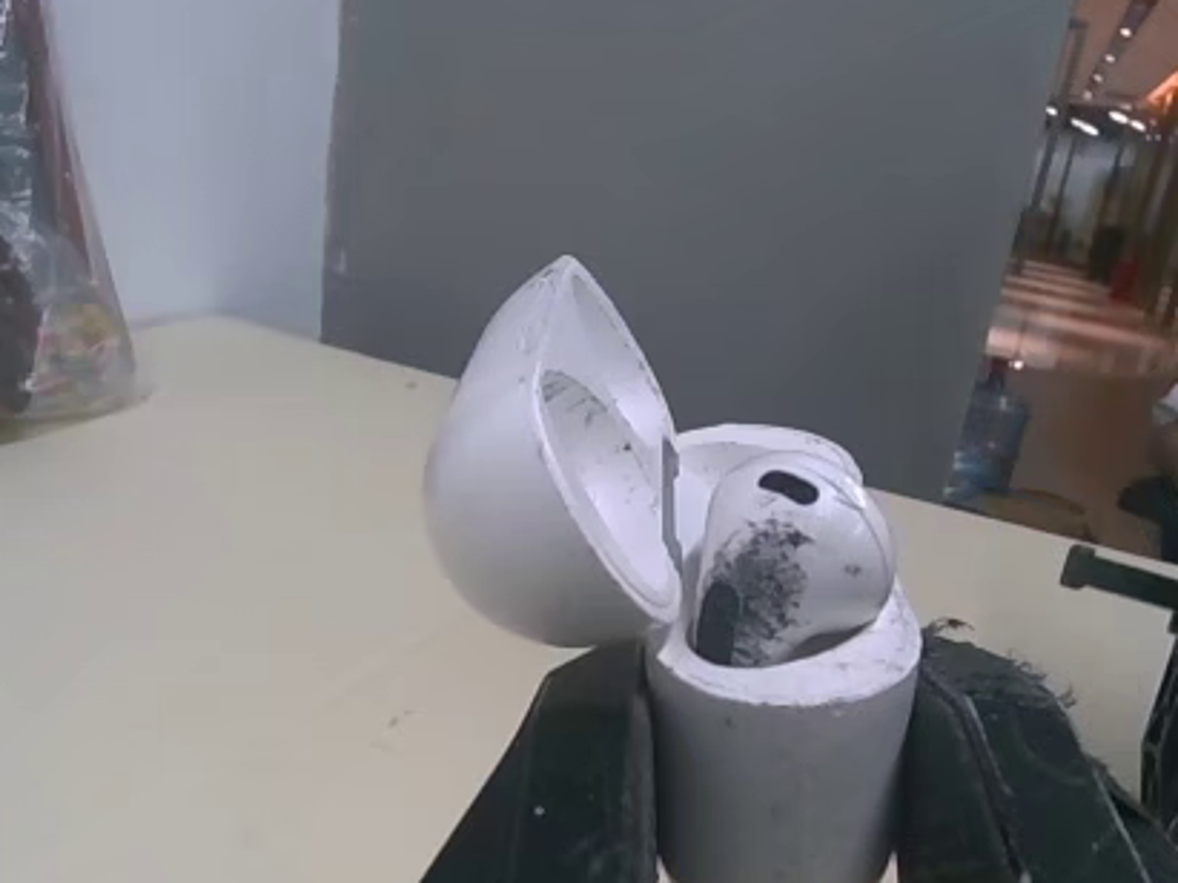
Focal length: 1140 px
I'd like to know the width of the lid.
=> It's about 0.019 metres across.
Guess the length of the lid.
=> Around 0.030 metres, longest side.
What's the distance from my viewpoint to the seated earbud?
=> That's 0.081 metres.
How far off is the case from whoever took this picture?
=> Approximately 0.078 metres.
